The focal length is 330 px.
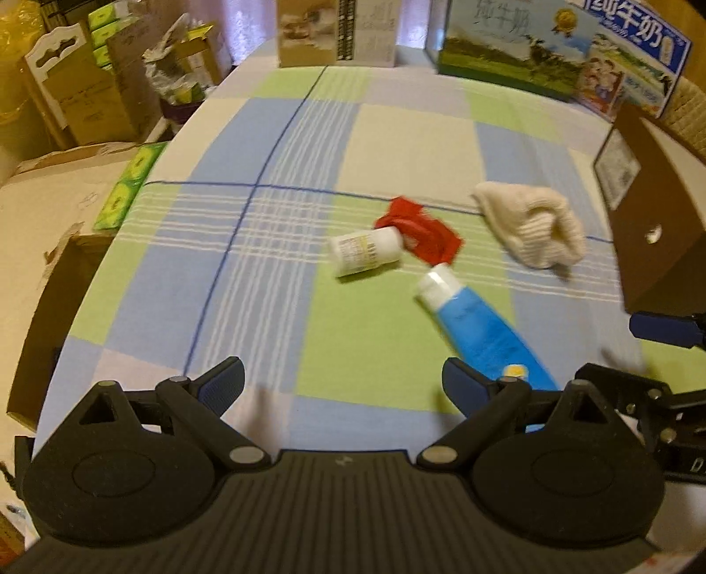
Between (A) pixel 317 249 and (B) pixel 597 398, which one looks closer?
(B) pixel 597 398

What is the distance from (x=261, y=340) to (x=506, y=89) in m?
0.54

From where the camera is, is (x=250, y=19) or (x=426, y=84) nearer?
(x=426, y=84)

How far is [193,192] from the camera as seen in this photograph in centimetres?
28.2

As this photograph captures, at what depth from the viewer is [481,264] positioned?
0.812 feet

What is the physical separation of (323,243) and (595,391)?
0.694 ft

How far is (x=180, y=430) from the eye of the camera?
71mm

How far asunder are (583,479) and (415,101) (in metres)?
0.44

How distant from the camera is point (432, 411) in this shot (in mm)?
185

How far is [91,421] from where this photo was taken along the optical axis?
0.06 meters

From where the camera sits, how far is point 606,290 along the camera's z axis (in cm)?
23.6

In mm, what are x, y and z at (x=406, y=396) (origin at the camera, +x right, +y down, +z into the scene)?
(38, 71, 191)

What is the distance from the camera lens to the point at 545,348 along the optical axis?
0.682ft

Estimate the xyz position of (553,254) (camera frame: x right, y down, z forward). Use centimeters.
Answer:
(17.2, -2.2, 23.2)

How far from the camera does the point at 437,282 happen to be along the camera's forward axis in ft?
0.67

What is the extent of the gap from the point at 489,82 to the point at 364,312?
482 mm

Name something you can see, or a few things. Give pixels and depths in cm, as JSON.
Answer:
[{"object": "worktop", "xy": [274, 247], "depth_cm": 25.0}]

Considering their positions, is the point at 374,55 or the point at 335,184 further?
the point at 374,55
